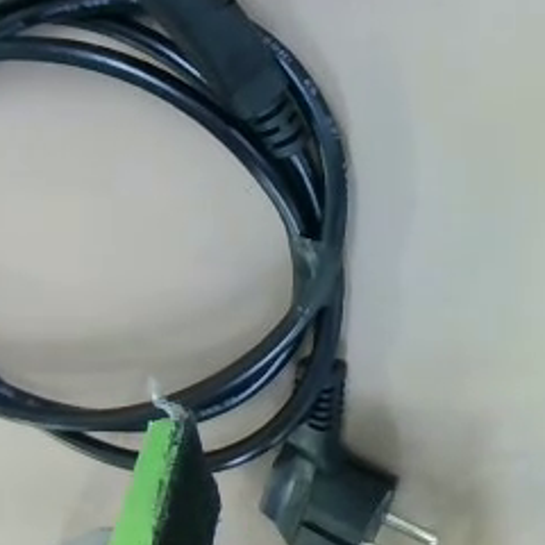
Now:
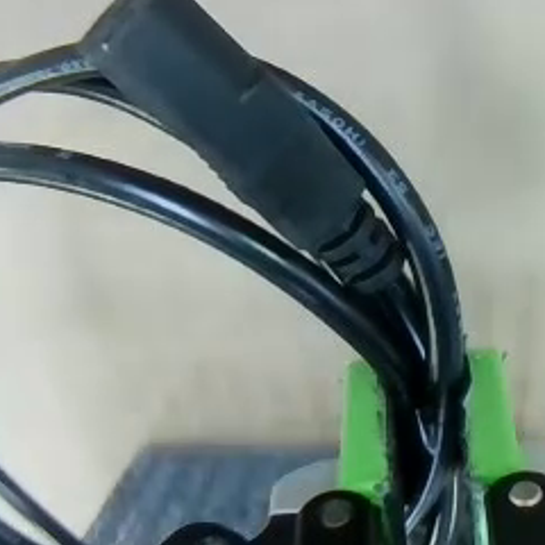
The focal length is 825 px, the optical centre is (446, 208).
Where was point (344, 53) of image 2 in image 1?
[137, 217]
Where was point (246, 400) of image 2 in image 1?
out of view
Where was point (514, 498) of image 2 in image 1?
on the gripper
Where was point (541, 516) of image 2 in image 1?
on the gripper
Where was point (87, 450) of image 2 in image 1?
out of view
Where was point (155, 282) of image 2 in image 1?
out of view
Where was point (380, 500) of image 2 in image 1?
on the gripper
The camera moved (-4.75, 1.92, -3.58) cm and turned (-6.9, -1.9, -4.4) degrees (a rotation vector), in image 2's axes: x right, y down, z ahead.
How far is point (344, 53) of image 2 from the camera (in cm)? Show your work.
Same point in image 1: (137, 217)
Lens distortion: too large to triangulate
Estimated depth ≈ 26.5 cm
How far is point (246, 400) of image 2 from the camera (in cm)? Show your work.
Same point in image 1: out of view, so can't triangulate
Estimated depth ≈ 33.8 cm
